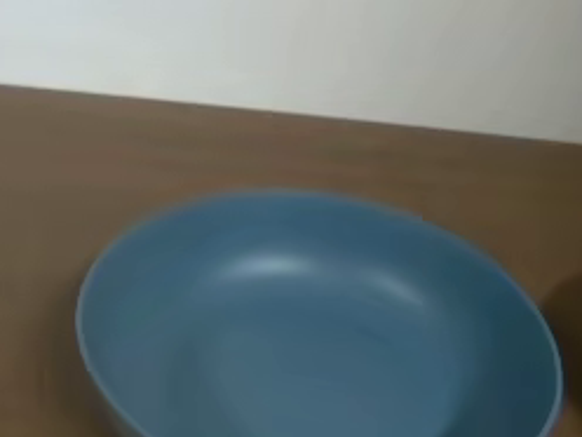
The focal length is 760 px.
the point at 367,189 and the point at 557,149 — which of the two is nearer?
the point at 367,189

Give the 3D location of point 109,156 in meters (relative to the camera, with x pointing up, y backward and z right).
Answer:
(0.044, -0.525, -0.127)

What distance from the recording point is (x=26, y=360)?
0.347 m

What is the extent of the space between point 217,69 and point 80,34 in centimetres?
11.0

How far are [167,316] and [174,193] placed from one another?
13.8 centimetres

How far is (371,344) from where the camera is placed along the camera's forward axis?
38.4cm

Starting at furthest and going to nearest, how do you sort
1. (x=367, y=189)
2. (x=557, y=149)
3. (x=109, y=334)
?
(x=557, y=149) → (x=367, y=189) → (x=109, y=334)

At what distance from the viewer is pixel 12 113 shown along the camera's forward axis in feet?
1.850

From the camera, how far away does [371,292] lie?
40.6 cm

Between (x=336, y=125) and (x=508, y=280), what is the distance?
28.5 cm

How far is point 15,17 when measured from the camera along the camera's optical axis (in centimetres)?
57.8

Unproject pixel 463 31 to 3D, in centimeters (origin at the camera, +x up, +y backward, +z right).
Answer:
(14.6, -59.3, 13.4)

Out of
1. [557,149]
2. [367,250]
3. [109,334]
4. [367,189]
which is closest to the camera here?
[109,334]

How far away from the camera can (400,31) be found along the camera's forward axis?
1.943 ft

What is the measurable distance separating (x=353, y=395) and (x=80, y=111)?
13.27 inches

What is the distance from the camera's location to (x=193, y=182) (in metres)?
0.511

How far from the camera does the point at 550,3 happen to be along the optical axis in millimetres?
583

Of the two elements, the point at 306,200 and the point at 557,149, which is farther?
the point at 557,149

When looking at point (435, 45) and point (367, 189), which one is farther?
point (435, 45)

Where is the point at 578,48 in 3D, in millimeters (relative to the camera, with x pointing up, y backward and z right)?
(135, -602, 226)

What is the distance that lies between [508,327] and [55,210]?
0.269 m

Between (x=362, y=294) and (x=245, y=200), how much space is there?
79mm

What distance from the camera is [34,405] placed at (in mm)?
326
